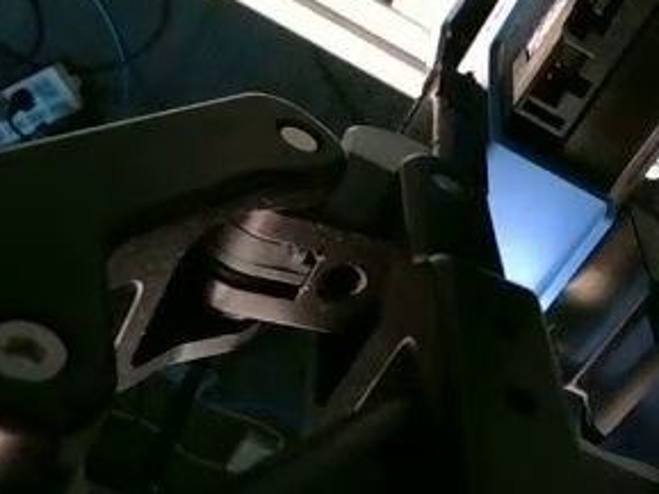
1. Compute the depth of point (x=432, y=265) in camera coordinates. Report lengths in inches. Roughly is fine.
Depth: 4 inches.
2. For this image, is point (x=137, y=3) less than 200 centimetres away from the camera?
Yes
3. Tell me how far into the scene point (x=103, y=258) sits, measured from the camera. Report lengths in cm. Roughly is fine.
About 8 centimetres from the camera.
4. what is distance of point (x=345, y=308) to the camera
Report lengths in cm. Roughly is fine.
Estimated at 11 centimetres.
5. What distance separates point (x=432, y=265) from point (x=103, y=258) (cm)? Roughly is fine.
Best guess: 3 centimetres.
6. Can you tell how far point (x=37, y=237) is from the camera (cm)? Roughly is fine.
It's 8 centimetres away.
